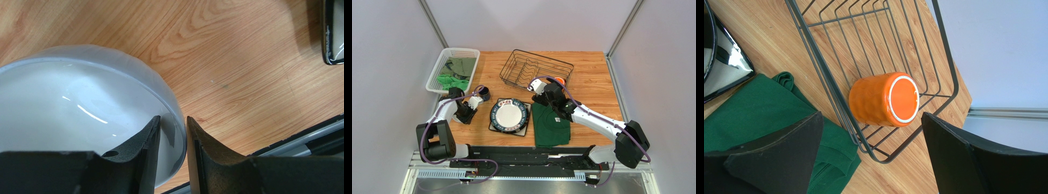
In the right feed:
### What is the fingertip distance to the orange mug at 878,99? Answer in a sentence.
The orange mug at 878,99 is located 9.3 cm from the end effector's fingertips.

